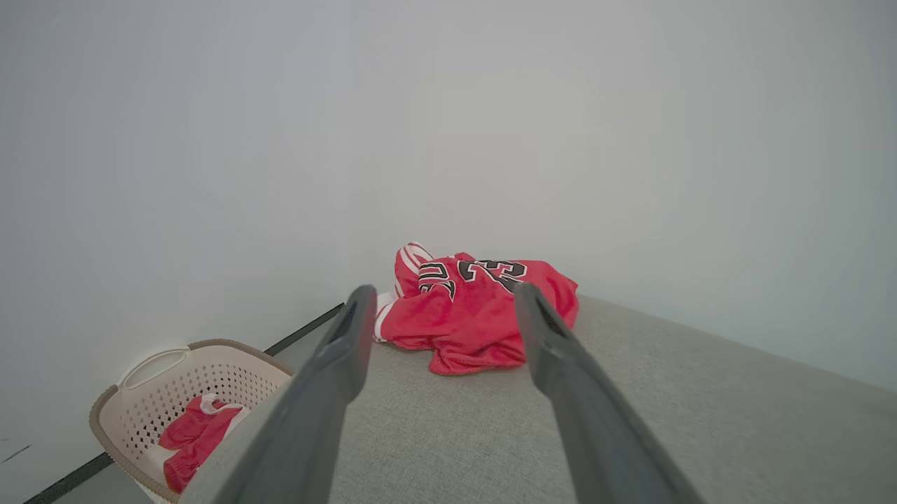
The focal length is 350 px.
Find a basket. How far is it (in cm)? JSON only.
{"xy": [139, 391], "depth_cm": 56.5}
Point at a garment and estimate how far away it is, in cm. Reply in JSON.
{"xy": [477, 314], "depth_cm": 34.6}
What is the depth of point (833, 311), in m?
0.526
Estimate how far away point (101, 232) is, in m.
0.499
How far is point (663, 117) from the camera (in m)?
0.555
